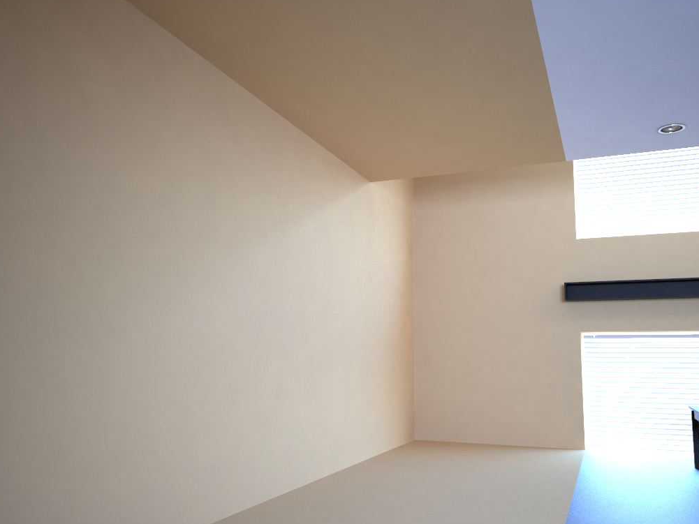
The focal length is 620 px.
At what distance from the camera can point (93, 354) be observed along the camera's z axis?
312 cm

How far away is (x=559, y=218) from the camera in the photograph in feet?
25.5

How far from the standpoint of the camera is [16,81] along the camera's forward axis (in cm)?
280

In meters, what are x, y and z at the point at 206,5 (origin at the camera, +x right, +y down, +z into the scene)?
(-0.81, -1.45, 3.53)

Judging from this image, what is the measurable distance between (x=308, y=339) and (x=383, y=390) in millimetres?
1992

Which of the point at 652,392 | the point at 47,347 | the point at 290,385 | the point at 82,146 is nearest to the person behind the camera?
the point at 47,347

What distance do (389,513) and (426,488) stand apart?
915mm

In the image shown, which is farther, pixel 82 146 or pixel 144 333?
pixel 144 333

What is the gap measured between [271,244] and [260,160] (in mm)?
655

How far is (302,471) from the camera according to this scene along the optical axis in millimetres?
5110

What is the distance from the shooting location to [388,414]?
717 centimetres

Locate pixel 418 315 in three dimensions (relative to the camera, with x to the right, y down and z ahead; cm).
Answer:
(93, 71, 829)

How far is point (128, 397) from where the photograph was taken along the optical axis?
3.32 metres

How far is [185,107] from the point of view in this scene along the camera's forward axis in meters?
3.93

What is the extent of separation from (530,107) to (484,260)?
3377 mm

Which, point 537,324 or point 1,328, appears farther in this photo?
point 537,324

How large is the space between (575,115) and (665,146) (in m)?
1.31

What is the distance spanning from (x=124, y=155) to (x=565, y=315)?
230 inches

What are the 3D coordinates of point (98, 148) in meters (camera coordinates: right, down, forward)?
(-1.30, -0.59, 3.23)

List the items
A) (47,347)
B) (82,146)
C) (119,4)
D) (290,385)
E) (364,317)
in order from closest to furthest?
(47,347) < (82,146) < (119,4) < (290,385) < (364,317)

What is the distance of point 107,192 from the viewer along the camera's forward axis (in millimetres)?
3268

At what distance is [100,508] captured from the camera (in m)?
3.09
